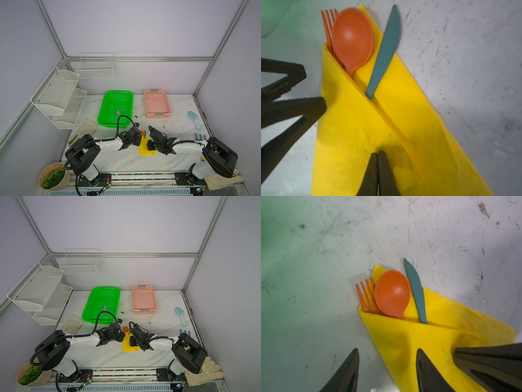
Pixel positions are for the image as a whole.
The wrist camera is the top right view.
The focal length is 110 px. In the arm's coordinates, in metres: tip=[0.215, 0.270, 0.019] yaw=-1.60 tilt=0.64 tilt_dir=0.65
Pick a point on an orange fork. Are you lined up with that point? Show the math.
Orange fork: pixel (328, 22)
Spot straight below the gripper: (378, 155)
Gap right in the image: about -0.054 m
Gap up in the image: about 0.121 m
Image right, in the arm's axes = (cos(yaw), sin(yaw)) = (cos(-1.60), sin(-1.60)) = (-0.029, -1.000)
Image up, in the arm's axes = (-sin(yaw), cos(yaw)) = (1.000, -0.029)
Move = gap right * image right + gap up * image up = -0.054 * (-0.029, -1.000) + 0.121 * (1.000, -0.029) = (0.123, 0.050) m
New position = tip + move = (0.215, 0.270) + (0.123, 0.050) = (0.338, 0.320) m
Length of the move = sqrt(0.123^2 + 0.050^2) = 0.133 m
Lined up (within 0.02 m)? 0.133 >= 0.02, so no
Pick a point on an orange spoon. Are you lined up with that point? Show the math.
Orange spoon: pixel (353, 37)
Spot straight below the gripper: (378, 155)
Gap right in the image: about -0.018 m
Gap up in the image: about 0.096 m
Image right, in the arm's axes = (cos(yaw), sin(yaw)) = (cos(-1.60), sin(-1.60)) = (-0.029, -1.000)
Image up, in the arm's axes = (-sin(yaw), cos(yaw)) = (1.000, -0.029)
Move = gap right * image right + gap up * image up = -0.018 * (-0.029, -1.000) + 0.096 * (1.000, -0.029) = (0.097, 0.015) m
New position = tip + move = (0.215, 0.270) + (0.097, 0.015) = (0.312, 0.285) m
Length of the move = sqrt(0.097^2 + 0.015^2) = 0.098 m
Lined up (within 0.02 m)? 0.098 >= 0.02, so no
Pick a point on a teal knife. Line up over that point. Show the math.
Teal knife: pixel (385, 52)
Spot straight below the gripper: (378, 155)
Gap right in the image: about 0.009 m
Gap up in the image: about 0.083 m
Image right, in the arm's axes = (cos(yaw), sin(yaw)) = (cos(-1.60), sin(-1.60)) = (-0.029, -1.000)
Image up, in the arm's axes = (-sin(yaw), cos(yaw)) = (1.000, -0.029)
Move = gap right * image right + gap up * image up = 0.009 * (-0.029, -1.000) + 0.083 * (1.000, -0.029) = (0.083, -0.011) m
New position = tip + move = (0.215, 0.270) + (0.083, -0.011) = (0.298, 0.259) m
Length of the move = sqrt(0.083^2 + (-0.011)^2) = 0.084 m
Lined up to begin with (within 0.02 m)? 0.084 >= 0.02, so no
